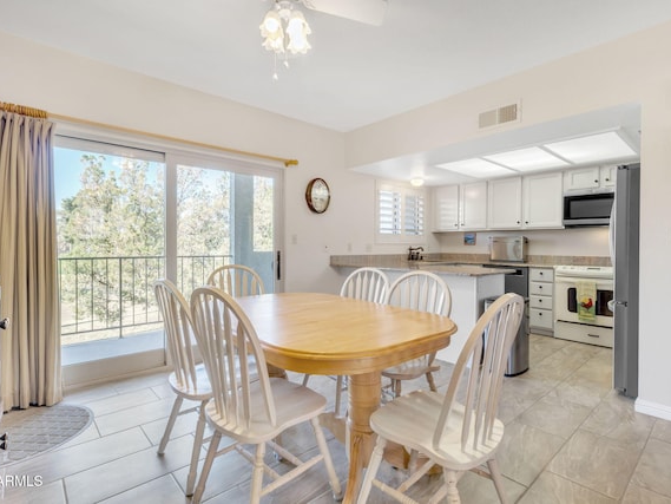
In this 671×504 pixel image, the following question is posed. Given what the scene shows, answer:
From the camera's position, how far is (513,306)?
1.19 meters

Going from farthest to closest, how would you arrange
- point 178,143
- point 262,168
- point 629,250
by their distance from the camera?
point 262,168
point 178,143
point 629,250

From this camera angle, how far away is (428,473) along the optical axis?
162 cm

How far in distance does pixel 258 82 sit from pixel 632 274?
3.30 metres

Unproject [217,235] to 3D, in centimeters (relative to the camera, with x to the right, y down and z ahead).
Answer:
(-114, -16, 329)

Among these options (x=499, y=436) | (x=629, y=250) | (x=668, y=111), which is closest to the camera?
(x=499, y=436)

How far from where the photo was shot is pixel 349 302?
7.10ft

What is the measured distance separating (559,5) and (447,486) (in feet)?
8.19

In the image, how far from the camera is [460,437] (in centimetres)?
120

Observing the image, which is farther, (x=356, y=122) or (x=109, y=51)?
(x=356, y=122)

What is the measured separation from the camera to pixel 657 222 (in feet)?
7.19

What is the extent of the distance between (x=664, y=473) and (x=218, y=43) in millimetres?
3528

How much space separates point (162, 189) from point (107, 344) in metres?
1.39

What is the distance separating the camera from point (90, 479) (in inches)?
63.2

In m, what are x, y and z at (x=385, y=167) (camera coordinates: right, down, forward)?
(0.59, -1.02, 4.11)

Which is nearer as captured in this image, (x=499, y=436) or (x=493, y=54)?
(x=499, y=436)

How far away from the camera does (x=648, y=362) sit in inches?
88.7

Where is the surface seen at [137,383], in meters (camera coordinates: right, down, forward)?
(-1.59, 1.05, 2.74)

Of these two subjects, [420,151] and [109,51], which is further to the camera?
[420,151]

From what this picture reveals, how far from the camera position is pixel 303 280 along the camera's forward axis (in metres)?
3.88

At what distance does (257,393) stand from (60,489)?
0.99m

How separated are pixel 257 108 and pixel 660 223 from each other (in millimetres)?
3391

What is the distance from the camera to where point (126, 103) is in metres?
2.74
